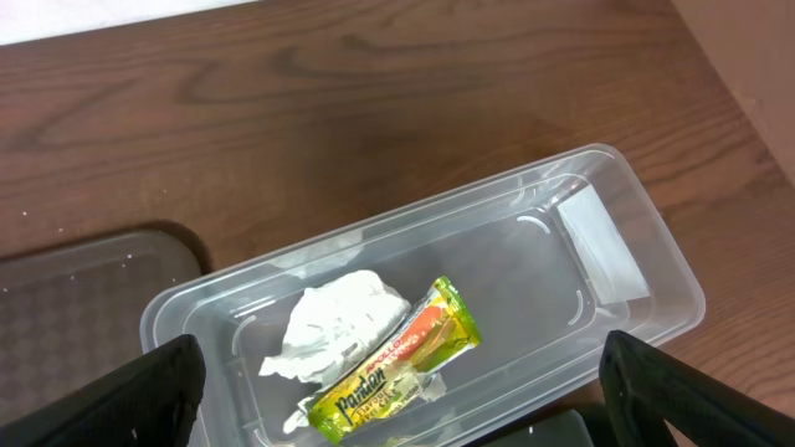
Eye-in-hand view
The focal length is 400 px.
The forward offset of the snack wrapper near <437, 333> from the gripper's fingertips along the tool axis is 152 millimetres.
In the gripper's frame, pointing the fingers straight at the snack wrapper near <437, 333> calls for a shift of 30 millimetres right and 116 millimetres down.
